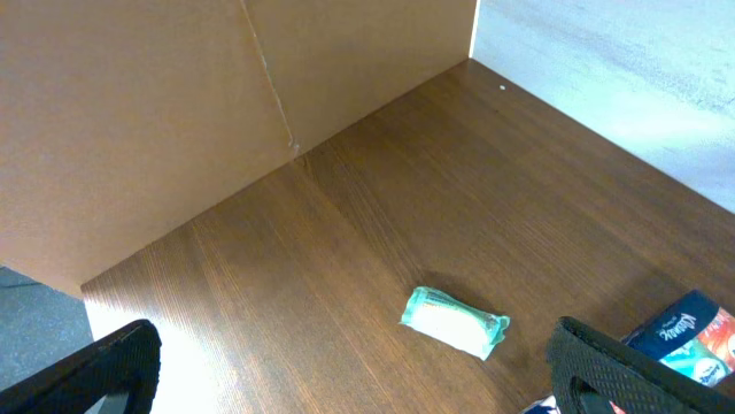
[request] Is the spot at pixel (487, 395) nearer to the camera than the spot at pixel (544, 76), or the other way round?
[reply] The spot at pixel (487, 395).
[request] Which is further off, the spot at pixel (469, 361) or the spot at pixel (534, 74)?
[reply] The spot at pixel (534, 74).
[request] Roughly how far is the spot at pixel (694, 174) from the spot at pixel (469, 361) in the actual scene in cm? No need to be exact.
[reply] 43 centimeters.
